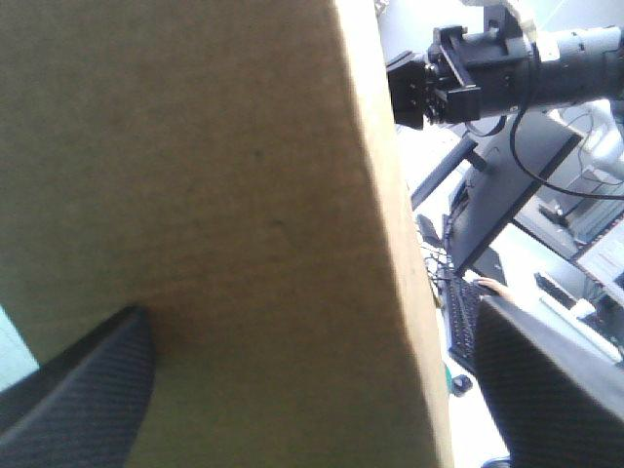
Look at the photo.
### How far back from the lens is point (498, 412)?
Around 0.107 m.

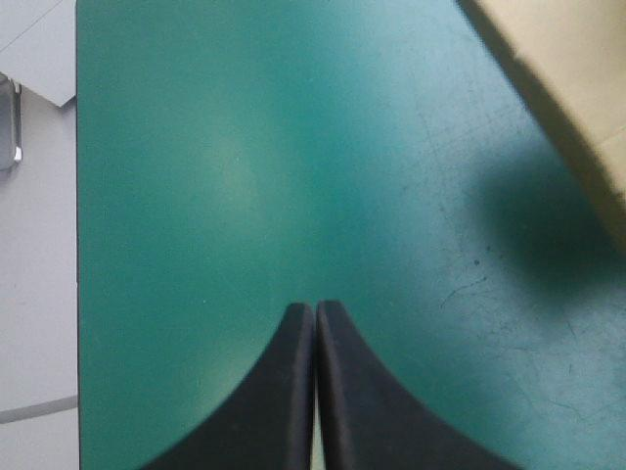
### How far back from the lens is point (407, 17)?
Around 0.437 m.

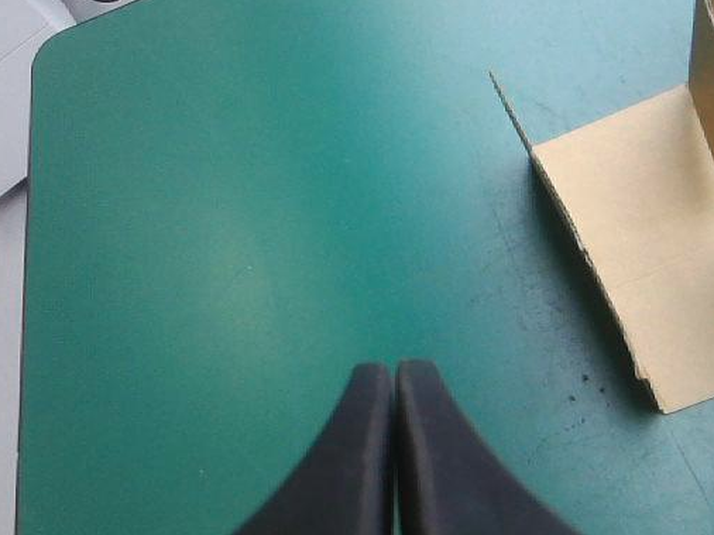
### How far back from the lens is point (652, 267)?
Around 0.391 m.

